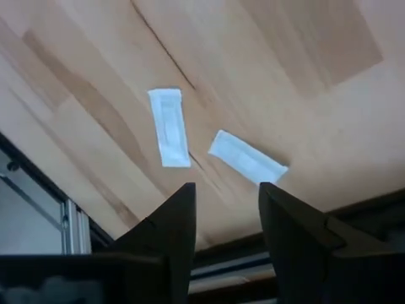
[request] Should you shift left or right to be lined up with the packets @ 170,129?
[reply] left
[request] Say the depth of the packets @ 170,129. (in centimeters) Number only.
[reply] 18.9
